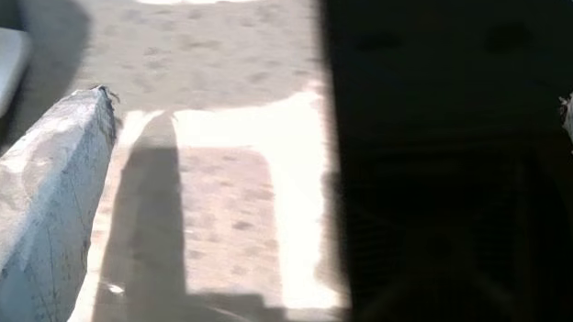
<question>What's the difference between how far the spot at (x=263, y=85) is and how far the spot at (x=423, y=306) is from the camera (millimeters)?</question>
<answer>26mm.</answer>
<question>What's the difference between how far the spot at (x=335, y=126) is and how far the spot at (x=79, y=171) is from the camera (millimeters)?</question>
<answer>77mm.</answer>
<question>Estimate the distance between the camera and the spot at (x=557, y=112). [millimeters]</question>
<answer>151mm.</answer>
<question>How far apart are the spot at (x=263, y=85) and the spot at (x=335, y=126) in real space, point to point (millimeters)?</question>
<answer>23mm.</answer>
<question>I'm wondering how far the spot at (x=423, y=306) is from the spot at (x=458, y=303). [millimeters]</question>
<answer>8mm.</answer>
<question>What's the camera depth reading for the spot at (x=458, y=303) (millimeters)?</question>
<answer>135mm.</answer>
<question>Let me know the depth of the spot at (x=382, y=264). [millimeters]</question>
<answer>139mm.</answer>
